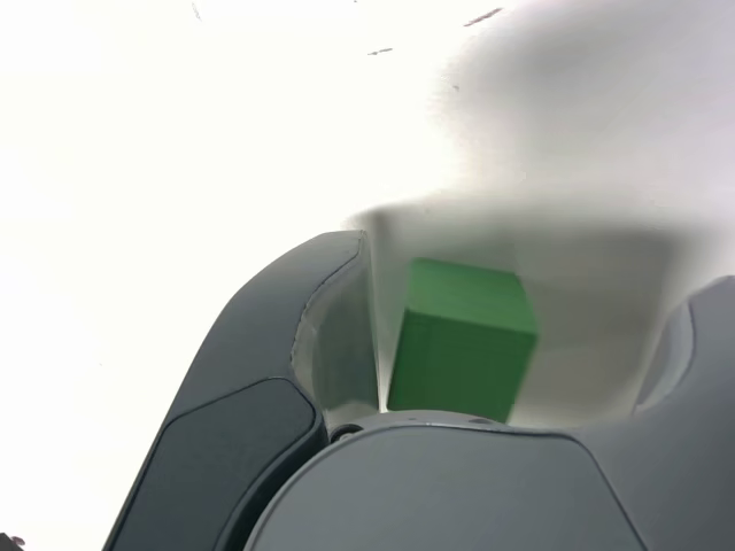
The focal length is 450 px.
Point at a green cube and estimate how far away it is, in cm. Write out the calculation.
Location: (467, 333)
Opposite edges: (401, 333), (530, 354)
Size in pixels = sqrt((530 - 401)^2 + (354 - 333)^2) = 131 px
True size: about 3.6 cm
Distance = focal length * true size / size in pixels = 450 * 3.6 / 131 = 12.4 cm
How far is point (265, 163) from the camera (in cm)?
15.8
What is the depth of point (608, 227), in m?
0.152
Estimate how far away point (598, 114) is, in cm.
13.7
